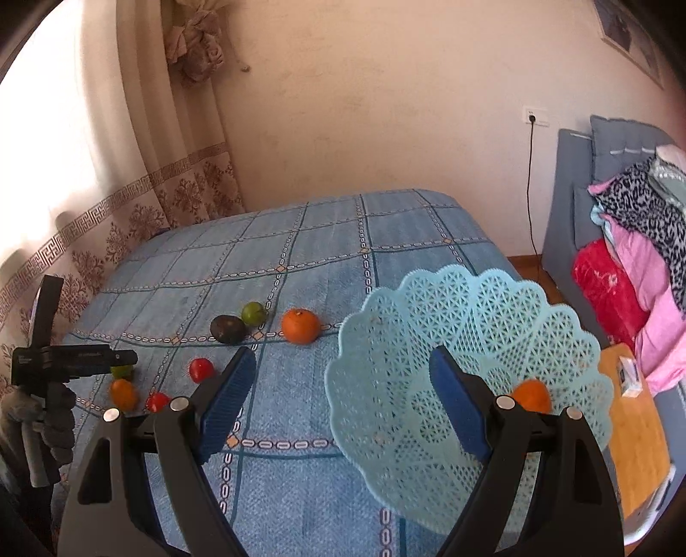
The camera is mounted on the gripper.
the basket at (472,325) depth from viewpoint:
0.221 metres
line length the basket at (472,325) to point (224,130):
1.323 metres
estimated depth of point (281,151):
1.117 metres
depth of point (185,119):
0.821 metres
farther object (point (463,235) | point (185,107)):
point (185,107)
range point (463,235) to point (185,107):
1.171 metres
